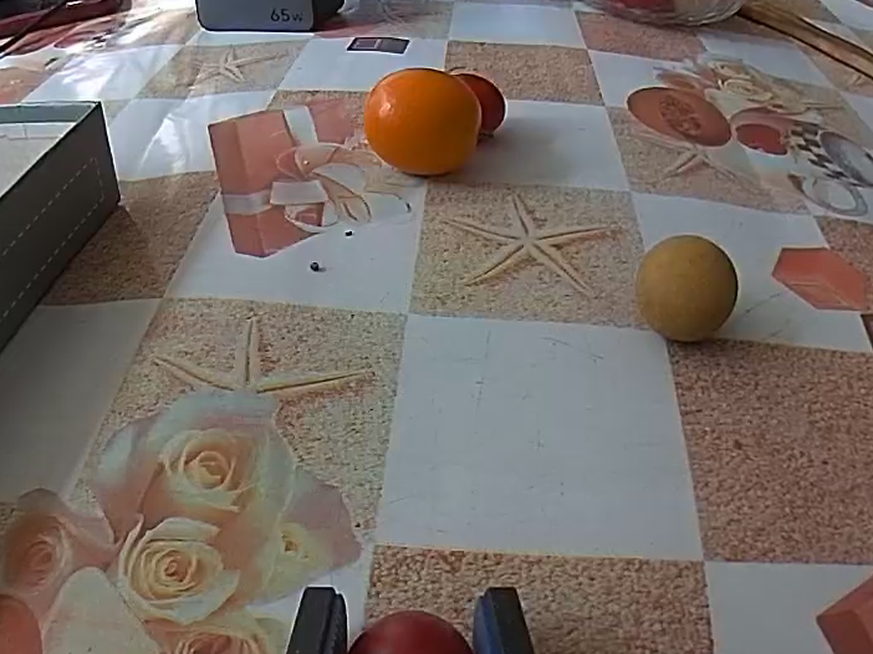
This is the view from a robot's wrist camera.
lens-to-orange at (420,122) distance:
20.9 cm.
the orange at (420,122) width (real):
3.4 cm.
